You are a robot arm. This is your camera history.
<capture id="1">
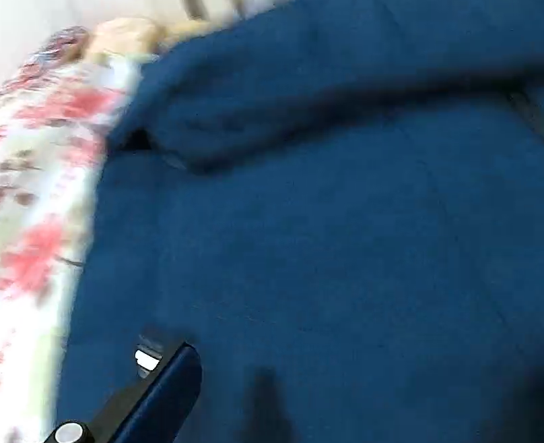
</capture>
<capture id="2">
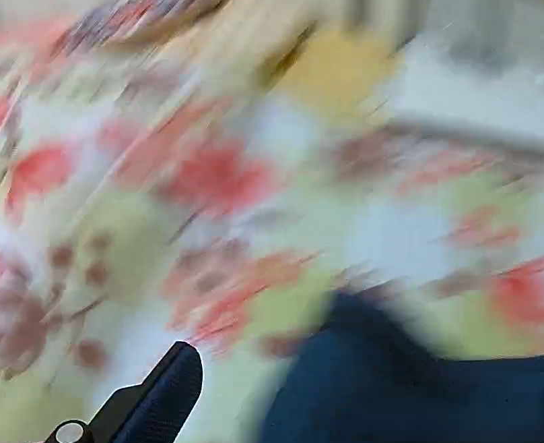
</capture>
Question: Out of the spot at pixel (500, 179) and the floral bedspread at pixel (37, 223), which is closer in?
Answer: the floral bedspread at pixel (37, 223)

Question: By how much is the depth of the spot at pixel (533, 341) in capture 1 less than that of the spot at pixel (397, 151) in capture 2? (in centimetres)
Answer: 19.6 cm

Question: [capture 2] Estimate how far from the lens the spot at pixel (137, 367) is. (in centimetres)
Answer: 19.7 cm

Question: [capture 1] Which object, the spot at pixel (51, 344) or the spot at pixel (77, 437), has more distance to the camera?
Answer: the spot at pixel (51, 344)

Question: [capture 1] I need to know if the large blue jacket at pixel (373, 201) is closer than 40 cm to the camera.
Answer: yep

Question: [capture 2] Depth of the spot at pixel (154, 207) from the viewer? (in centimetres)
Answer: 25.9 cm

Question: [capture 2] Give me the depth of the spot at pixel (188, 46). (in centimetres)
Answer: 68.5 cm

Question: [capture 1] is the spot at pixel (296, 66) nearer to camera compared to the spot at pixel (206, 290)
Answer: nope

